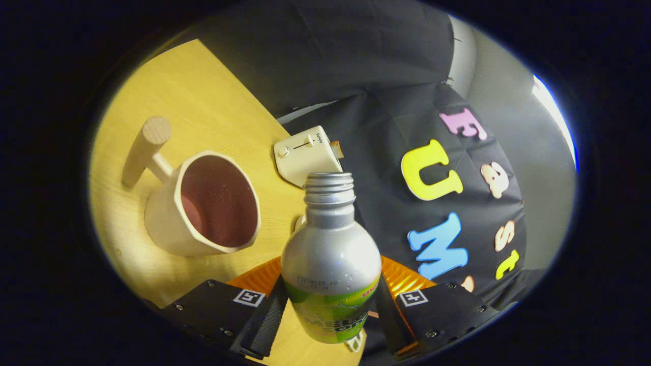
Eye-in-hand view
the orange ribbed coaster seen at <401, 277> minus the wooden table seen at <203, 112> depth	-10.6cm
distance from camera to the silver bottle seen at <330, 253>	8.1cm
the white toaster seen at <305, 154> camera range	40.8cm
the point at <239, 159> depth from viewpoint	26.9cm
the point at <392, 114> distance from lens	78.4cm
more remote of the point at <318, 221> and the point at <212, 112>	the point at <212, 112>
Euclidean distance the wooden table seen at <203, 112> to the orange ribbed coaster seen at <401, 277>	36.7cm
